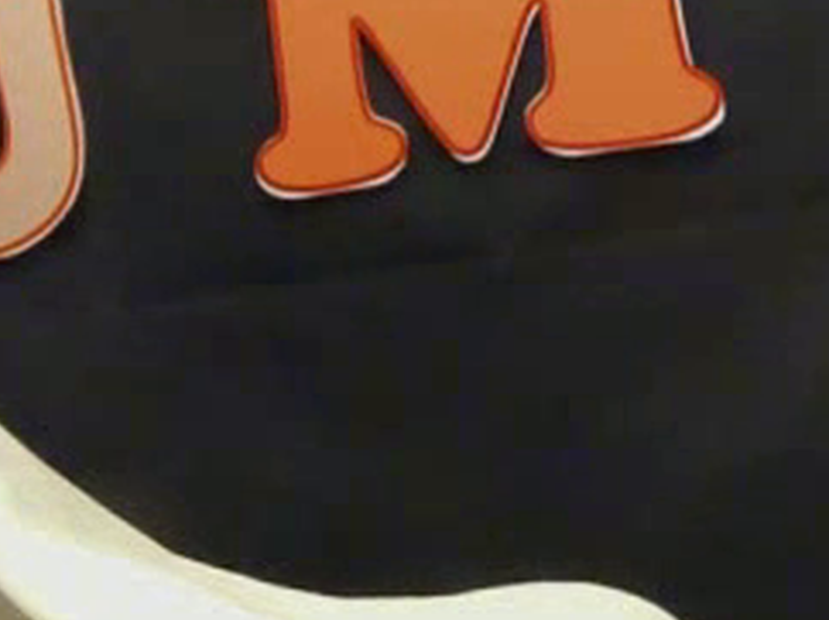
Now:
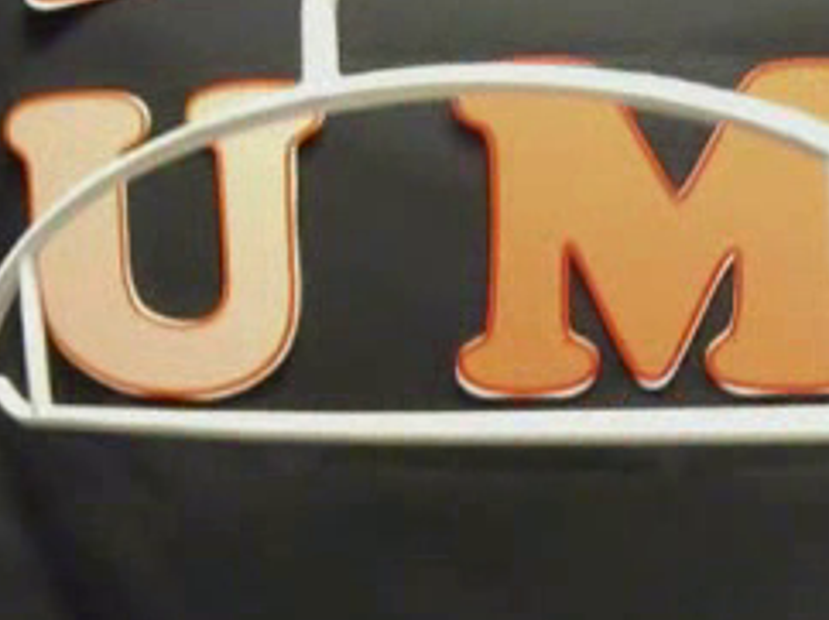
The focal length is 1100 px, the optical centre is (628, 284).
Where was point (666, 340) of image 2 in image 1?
[477, 109]
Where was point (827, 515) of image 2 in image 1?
[692, 297]
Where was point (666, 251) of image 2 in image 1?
[462, 11]
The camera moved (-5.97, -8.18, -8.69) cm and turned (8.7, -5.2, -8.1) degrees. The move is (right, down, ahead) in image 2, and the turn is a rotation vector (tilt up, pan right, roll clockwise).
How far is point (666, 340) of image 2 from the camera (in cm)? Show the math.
Same point in image 1: (477, 109)
Lens distortion: too large to triangulate
Depth by eye ≈ 93.3 cm
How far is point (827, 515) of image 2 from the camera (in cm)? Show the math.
Same point in image 1: (692, 297)
Lens distortion: too large to triangulate
Depth by eye ≈ 93.8 cm
